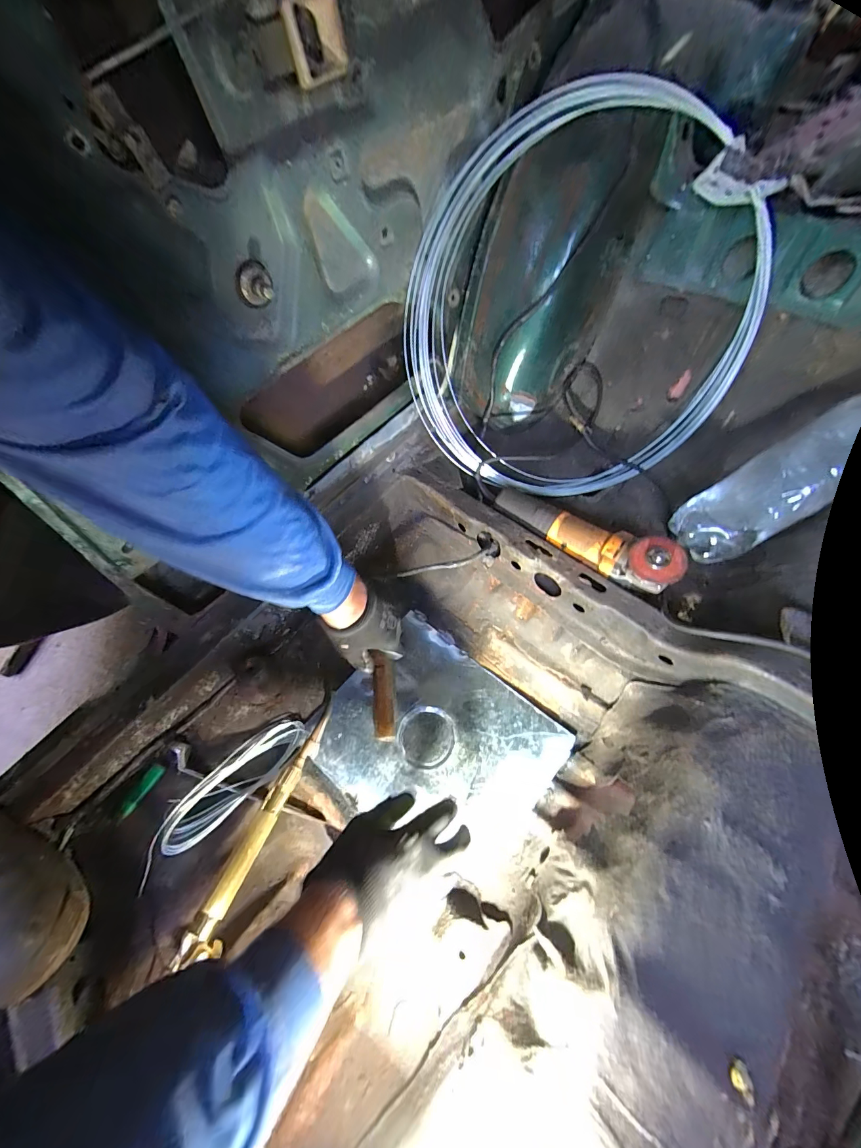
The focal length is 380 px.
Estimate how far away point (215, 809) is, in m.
0.50
